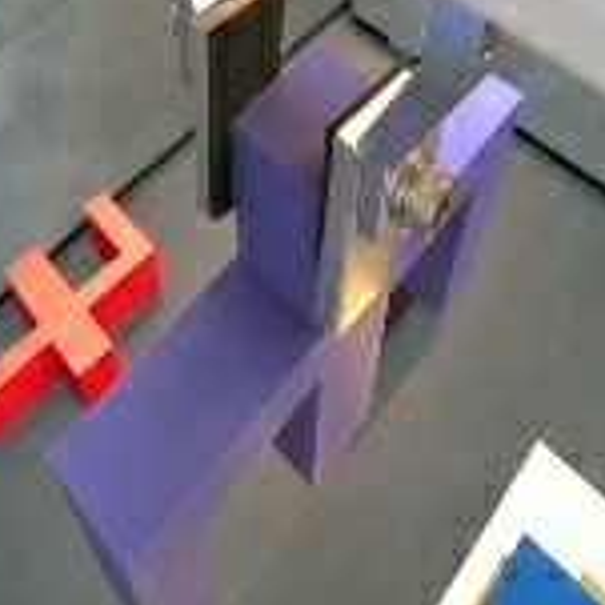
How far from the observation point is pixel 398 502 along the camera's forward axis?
0.41 metres

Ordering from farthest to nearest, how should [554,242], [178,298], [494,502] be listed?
[554,242]
[178,298]
[494,502]

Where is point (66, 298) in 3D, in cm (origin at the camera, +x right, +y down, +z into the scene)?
(-17.1, -0.2, 44.1)

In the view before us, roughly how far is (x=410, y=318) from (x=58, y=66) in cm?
31.7

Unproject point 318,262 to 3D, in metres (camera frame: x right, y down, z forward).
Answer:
(0.004, -0.007, 0.158)

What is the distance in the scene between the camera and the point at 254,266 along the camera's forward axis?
183mm

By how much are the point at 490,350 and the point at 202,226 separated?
0.24 metres

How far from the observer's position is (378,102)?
0.13 m

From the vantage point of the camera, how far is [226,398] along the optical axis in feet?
0.53

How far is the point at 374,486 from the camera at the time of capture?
1.352 ft

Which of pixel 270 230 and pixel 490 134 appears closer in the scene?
pixel 270 230

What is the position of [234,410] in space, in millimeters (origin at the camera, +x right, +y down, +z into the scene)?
(-18, 21, 161)

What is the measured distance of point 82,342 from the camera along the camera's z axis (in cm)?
42.4

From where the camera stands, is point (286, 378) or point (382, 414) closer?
point (286, 378)

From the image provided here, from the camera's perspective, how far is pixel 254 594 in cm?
37.4

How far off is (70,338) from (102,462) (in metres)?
0.29

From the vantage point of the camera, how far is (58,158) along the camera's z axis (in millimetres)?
500

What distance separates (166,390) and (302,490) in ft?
0.85

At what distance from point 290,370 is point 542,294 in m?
0.38

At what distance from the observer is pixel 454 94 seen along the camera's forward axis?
0.12 meters

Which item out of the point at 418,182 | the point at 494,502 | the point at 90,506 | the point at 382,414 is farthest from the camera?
the point at 382,414

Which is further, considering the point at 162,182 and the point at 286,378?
the point at 162,182

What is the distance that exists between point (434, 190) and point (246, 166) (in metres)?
0.06
